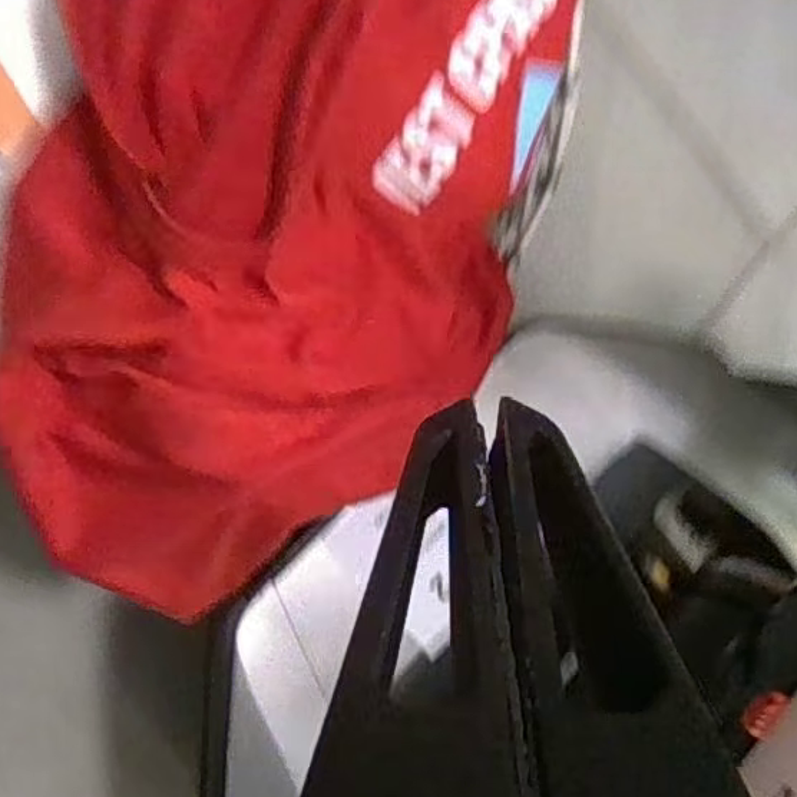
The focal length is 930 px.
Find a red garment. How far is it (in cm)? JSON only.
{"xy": [258, 287], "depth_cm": 34.8}
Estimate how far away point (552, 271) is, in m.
0.815
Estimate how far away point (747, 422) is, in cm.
58.5
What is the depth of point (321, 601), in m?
0.475
